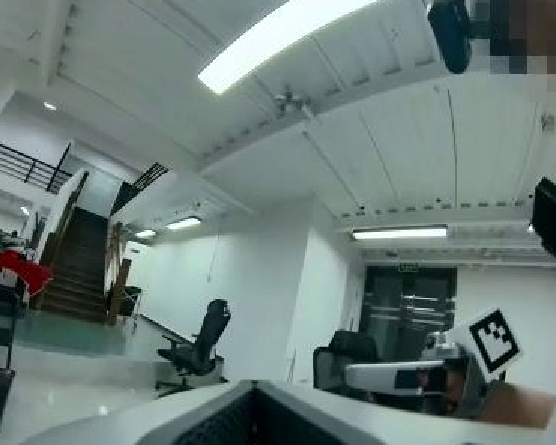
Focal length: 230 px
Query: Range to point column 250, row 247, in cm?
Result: Measured from the camera, point column 250, row 247 is 347.3 cm away.
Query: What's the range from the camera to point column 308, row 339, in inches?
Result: Measured from the camera, point column 308, row 339 is 107.8 in away.
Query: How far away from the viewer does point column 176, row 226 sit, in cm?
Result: Point column 176, row 226 lies at roughly 423.9 cm from the camera.
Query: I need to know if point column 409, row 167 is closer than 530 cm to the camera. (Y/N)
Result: Y
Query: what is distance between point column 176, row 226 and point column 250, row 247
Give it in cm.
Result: Point column 176, row 226 and point column 250, row 247 sit about 177.5 cm from each other.
